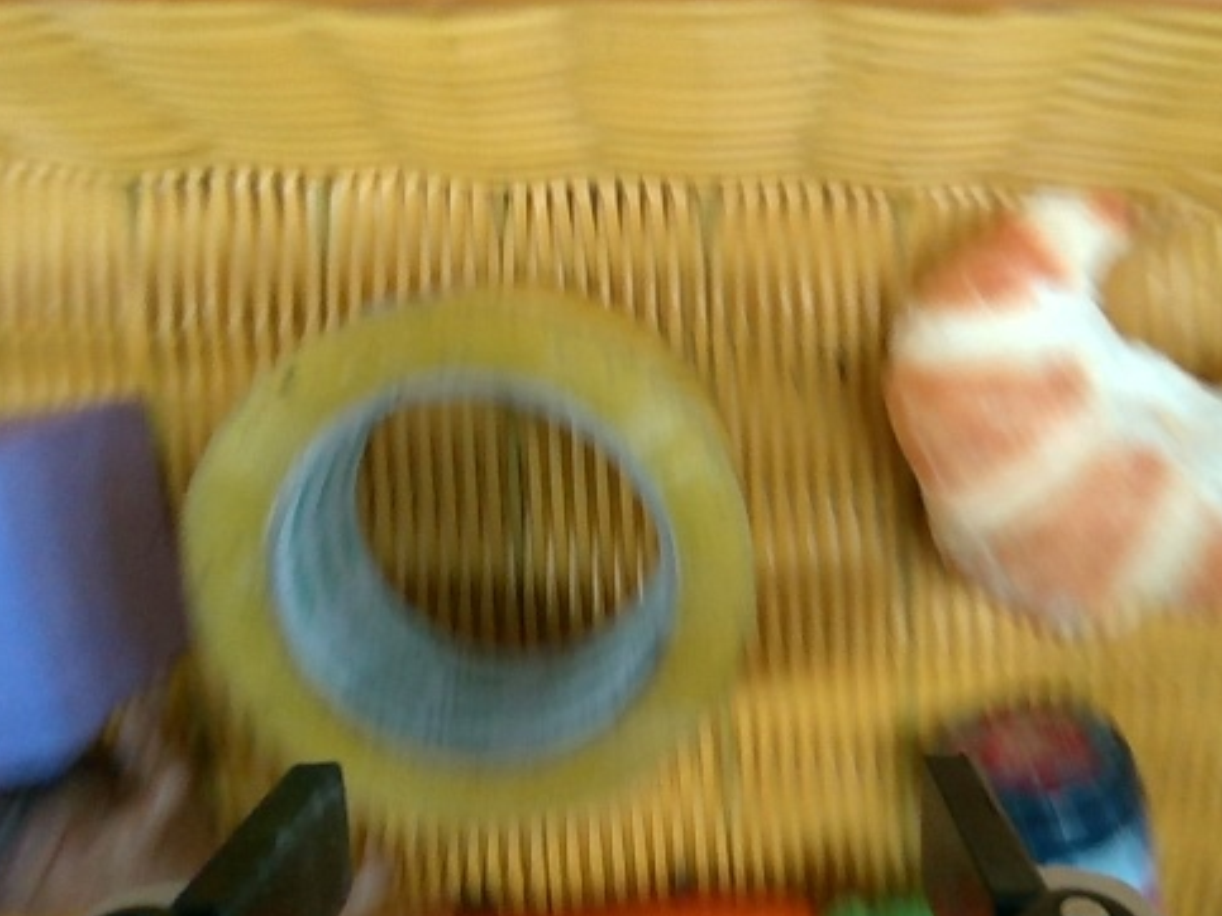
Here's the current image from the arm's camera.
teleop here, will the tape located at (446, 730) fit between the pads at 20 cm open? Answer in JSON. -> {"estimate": true}
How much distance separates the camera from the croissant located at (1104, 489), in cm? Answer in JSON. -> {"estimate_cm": 19}
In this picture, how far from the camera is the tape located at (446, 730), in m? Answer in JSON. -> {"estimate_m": 0.20}
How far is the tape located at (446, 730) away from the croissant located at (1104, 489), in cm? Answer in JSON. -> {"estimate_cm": 14}
